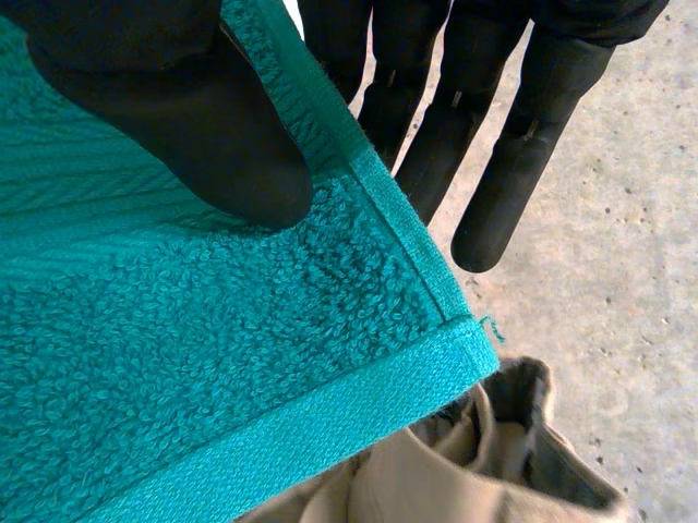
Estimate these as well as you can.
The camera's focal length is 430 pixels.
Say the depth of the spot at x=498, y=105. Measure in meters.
0.484m or so.
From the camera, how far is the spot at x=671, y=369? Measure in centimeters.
Approximately 46.1cm.
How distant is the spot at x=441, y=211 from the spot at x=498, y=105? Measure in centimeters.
It's about 13.6cm.
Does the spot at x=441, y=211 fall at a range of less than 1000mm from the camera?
yes
